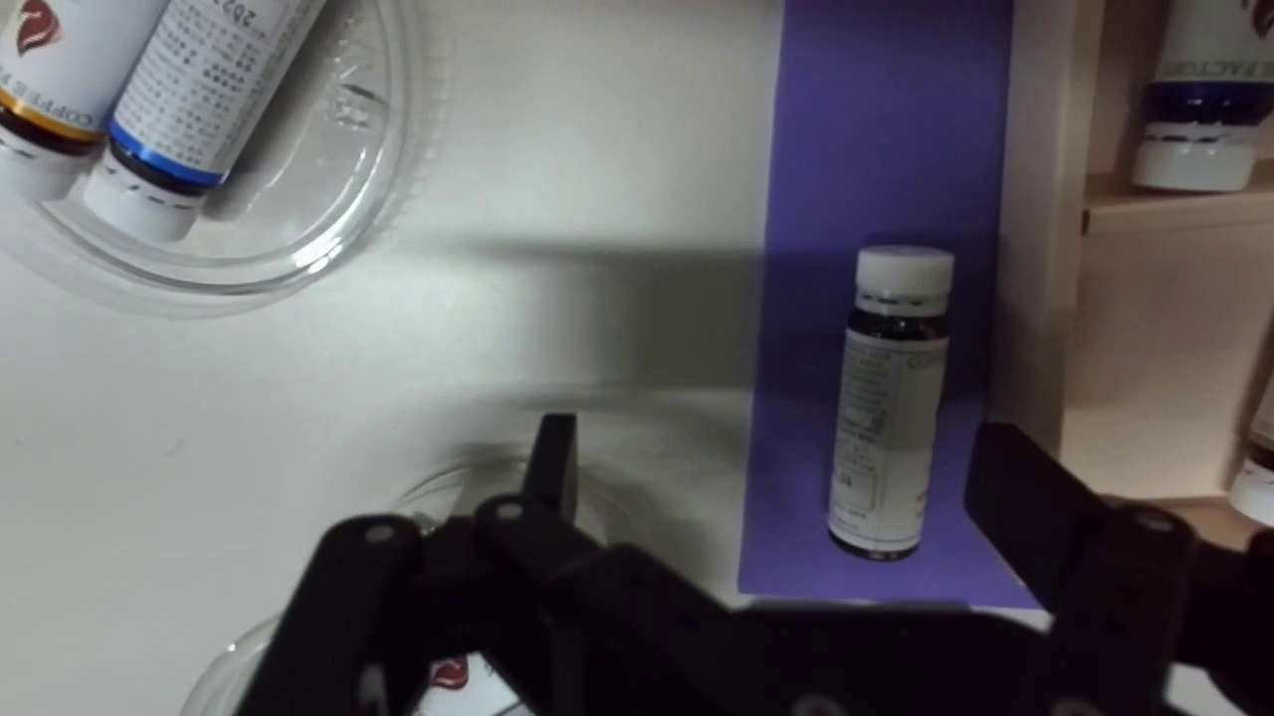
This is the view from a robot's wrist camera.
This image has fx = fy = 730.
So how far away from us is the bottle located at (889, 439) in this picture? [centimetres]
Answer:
17.6 centimetres
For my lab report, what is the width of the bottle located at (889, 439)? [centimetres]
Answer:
2.3 centimetres
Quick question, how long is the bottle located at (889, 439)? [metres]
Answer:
0.078 metres
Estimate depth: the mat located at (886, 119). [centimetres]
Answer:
17.7 centimetres
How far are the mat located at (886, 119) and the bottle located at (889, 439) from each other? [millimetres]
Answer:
77 millimetres
